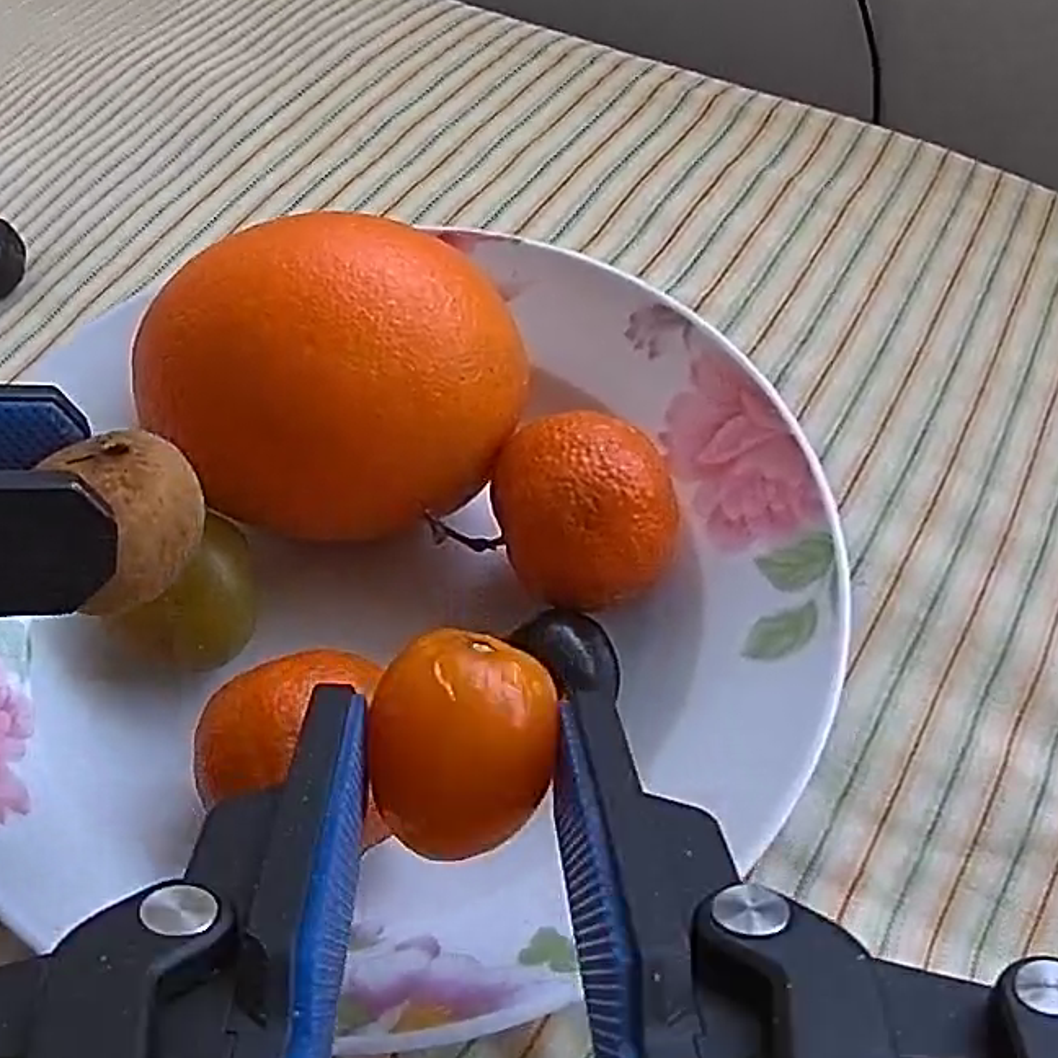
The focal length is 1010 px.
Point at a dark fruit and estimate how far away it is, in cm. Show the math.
Location: (583, 660)
Edges: (536, 614), (620, 697)
Size in the image = sqrt((620 - 536)^2 + (697 - 614)^2) = 118 px
Actual size ≈ 2.1 cm
Distance from the camera = focal length * actual size / size in the image = 1010 * 2.1 / 118 = 18.0 cm
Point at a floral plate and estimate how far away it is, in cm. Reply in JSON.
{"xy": [48, 748], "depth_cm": 17.2}
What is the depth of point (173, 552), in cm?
13.0
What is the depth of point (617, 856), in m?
0.089
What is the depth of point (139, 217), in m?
0.302
